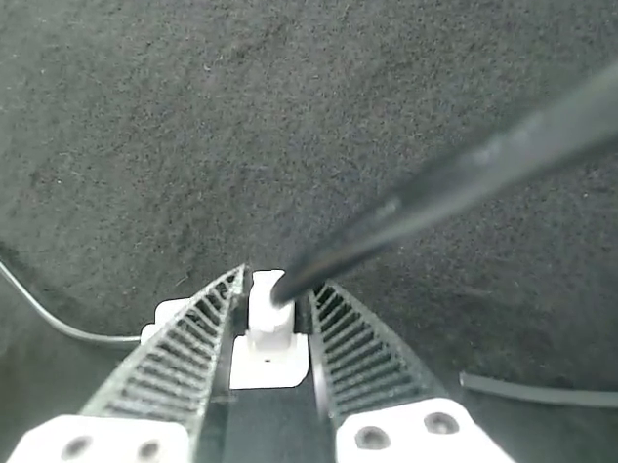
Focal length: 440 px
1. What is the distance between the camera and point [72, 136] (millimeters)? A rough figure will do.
183
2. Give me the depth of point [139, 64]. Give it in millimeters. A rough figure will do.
181
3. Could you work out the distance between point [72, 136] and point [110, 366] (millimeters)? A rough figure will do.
94
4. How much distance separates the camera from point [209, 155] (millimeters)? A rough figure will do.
170
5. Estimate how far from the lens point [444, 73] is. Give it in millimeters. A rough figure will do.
157
